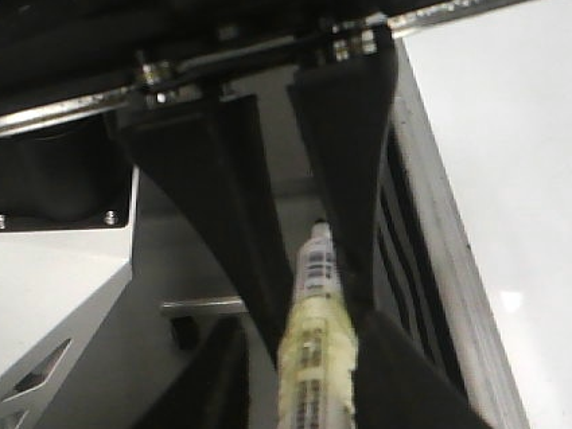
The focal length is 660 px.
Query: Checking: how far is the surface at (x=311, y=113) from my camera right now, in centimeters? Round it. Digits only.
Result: 14
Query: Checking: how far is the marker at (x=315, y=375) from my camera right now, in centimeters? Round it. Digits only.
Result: 13
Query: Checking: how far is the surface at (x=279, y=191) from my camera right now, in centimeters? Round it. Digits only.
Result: 22
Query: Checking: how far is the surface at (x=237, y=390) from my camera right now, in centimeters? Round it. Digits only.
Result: 10
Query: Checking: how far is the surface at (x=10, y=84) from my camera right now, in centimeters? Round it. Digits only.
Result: 15
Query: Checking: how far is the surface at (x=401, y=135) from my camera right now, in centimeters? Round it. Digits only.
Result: 37
